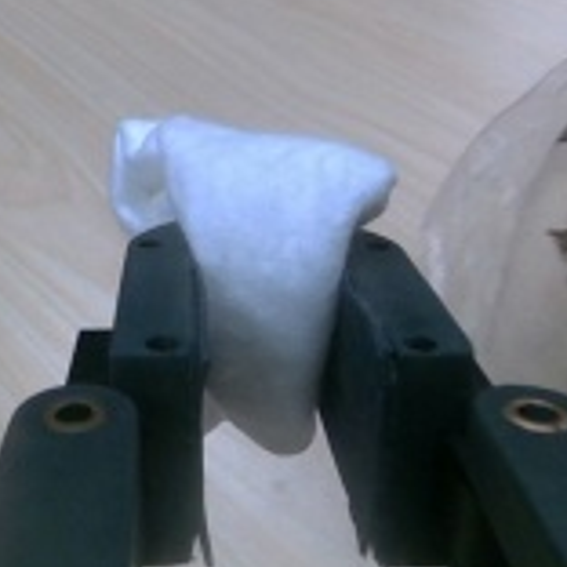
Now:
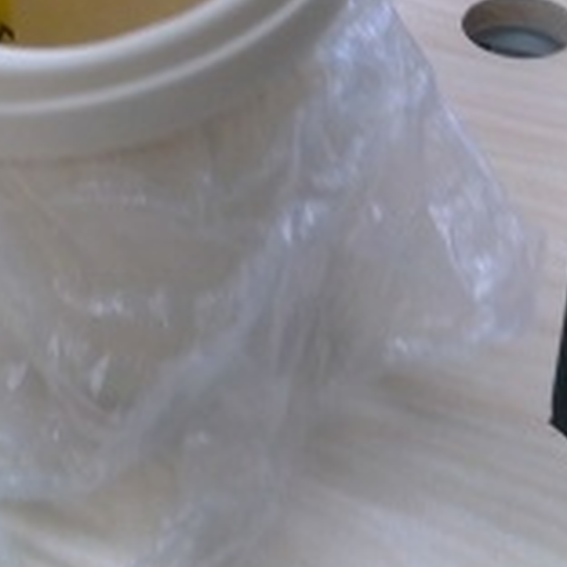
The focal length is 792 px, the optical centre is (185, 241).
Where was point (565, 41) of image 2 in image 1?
out of view
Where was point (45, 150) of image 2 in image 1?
out of view
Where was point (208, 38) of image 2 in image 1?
out of view
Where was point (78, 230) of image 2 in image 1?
out of view
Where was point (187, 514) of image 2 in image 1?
out of view
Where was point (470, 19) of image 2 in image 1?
out of view
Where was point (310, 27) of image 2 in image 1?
out of view
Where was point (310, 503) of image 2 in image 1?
out of view
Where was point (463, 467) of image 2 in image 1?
out of view
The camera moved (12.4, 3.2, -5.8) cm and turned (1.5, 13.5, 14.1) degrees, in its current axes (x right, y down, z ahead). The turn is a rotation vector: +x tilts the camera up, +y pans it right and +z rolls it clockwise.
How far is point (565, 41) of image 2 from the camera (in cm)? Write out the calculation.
Same point in image 1: out of view, so can't triangulate
Depth by eye ≈ 35.8 cm
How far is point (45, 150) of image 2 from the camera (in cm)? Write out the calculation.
Same point in image 1: out of view, so can't triangulate
Depth by eye ≈ 16.1 cm
